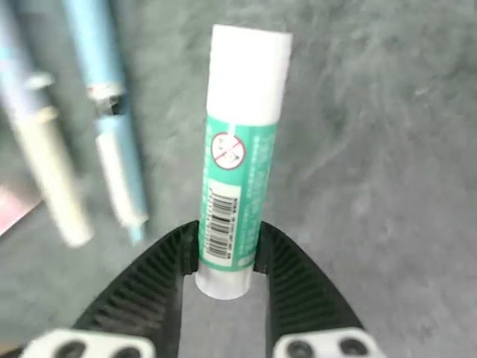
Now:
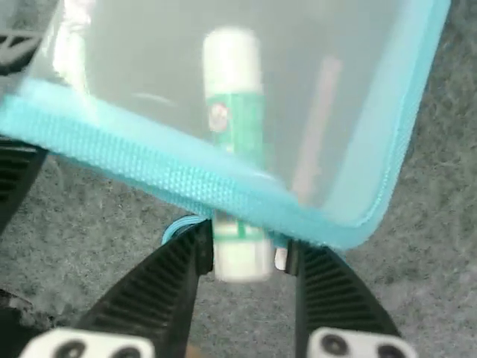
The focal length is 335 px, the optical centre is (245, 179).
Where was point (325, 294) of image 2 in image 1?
on the gripper
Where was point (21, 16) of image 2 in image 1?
out of view
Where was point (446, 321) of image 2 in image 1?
[369, 277]
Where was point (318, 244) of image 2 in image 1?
moved
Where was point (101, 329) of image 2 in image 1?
on the gripper
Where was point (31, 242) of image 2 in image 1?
out of view
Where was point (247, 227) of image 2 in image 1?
moved
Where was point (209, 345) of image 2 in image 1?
out of view
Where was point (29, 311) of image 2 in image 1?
out of view
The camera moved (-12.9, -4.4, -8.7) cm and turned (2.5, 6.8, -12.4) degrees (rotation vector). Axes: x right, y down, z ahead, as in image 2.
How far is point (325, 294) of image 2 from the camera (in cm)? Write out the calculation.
In image 1: it moves with the camera, so can't triangulate
Depth: about 9.3 cm
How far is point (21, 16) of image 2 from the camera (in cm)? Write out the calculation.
In image 1: out of view, so can't triangulate
Depth: about 18.4 cm
